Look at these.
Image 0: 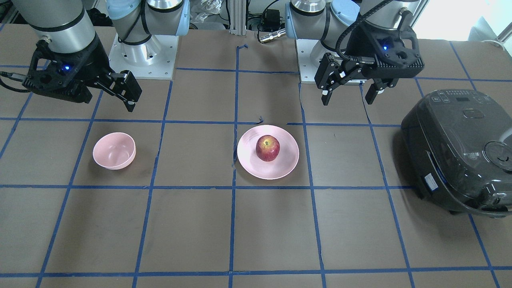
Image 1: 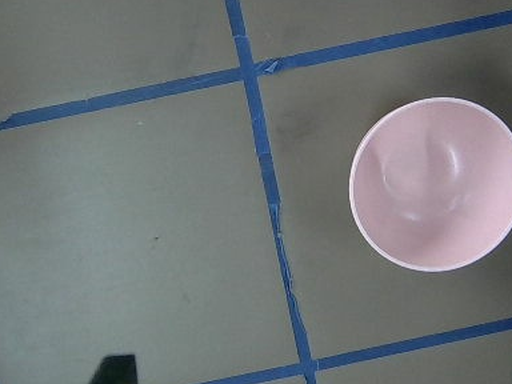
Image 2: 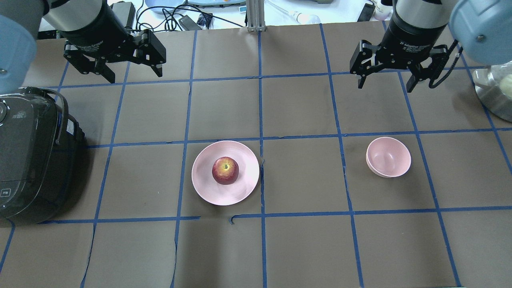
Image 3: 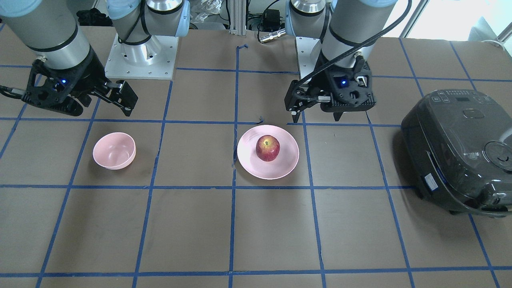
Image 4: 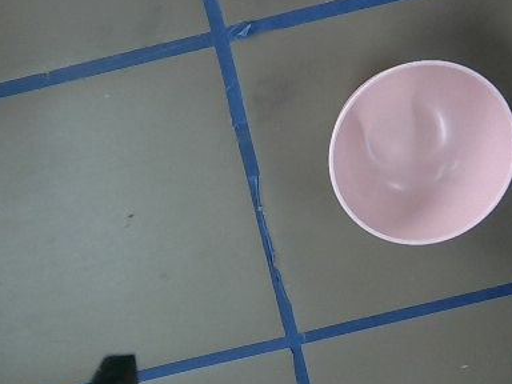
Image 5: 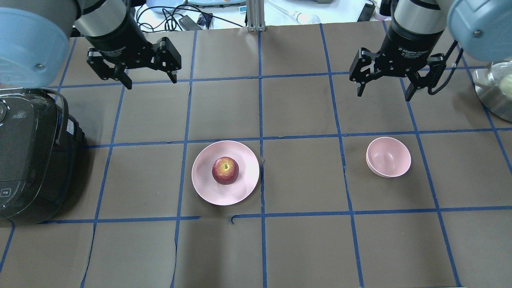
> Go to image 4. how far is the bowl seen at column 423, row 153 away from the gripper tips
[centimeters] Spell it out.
Thirty centimetres
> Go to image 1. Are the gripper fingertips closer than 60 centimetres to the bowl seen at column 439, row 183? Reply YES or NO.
YES
